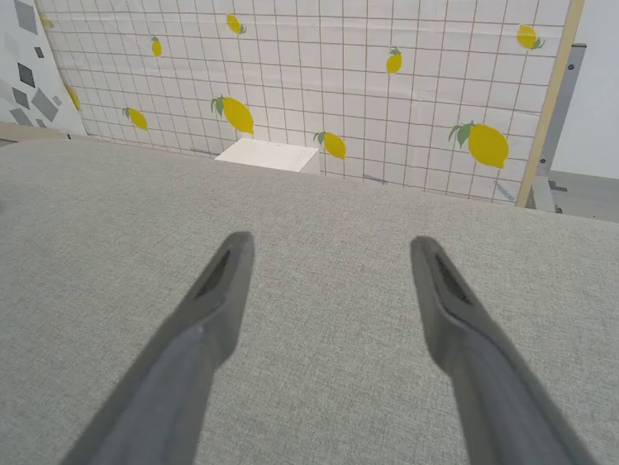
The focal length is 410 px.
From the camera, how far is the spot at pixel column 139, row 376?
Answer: Approx. 7.1 centimeters.
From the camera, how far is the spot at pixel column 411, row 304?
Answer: Approx. 27.2 centimeters.
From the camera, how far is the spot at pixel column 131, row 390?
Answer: Approx. 6.8 centimeters.
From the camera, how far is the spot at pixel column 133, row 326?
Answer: Approx. 26.9 centimeters.
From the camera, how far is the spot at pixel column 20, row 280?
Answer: Approx. 31.1 centimeters.
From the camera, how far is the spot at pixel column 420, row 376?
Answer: Approx. 23.0 centimeters.
